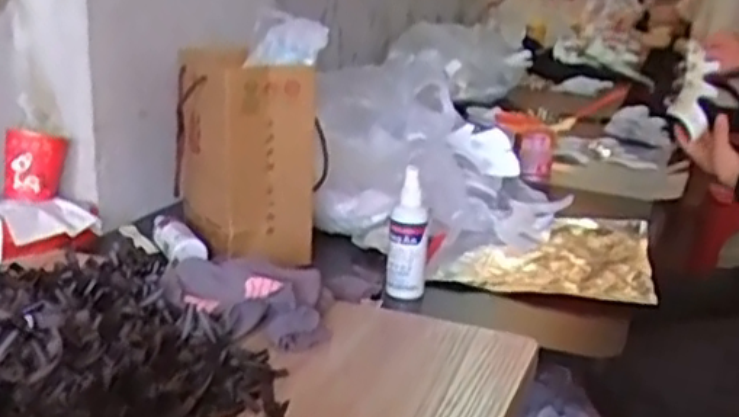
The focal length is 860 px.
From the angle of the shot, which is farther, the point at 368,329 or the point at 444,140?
the point at 444,140

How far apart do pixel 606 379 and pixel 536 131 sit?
39.6 cm

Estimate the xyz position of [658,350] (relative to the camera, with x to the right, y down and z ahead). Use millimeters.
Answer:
(421, 208, 1248)

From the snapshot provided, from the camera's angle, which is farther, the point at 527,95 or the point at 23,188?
the point at 527,95

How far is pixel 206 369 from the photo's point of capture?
65.1 cm

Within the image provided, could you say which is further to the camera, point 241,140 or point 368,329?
point 241,140

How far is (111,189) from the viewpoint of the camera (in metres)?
1.03

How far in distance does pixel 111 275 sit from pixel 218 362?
0.518 ft

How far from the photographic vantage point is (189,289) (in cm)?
76.0

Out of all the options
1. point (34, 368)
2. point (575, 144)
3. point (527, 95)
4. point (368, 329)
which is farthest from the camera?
point (527, 95)

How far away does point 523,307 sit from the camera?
87.2cm

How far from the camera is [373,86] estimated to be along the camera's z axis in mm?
1166

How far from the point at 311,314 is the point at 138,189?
0.42 metres

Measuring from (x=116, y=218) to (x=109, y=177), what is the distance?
0.05 metres

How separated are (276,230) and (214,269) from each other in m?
0.16

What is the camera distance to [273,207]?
2.999 feet

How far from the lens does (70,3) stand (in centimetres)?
96.5

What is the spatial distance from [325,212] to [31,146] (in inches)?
13.20

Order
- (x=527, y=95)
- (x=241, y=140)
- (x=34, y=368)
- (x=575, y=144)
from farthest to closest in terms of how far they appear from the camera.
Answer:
1. (x=527, y=95)
2. (x=575, y=144)
3. (x=241, y=140)
4. (x=34, y=368)

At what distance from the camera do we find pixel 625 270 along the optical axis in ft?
3.12

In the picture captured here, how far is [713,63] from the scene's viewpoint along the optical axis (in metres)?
1.45

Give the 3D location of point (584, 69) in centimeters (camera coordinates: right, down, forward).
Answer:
(61.5, -39.9, 246.1)

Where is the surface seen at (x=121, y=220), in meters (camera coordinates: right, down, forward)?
(-0.300, 0.014, 1.045)
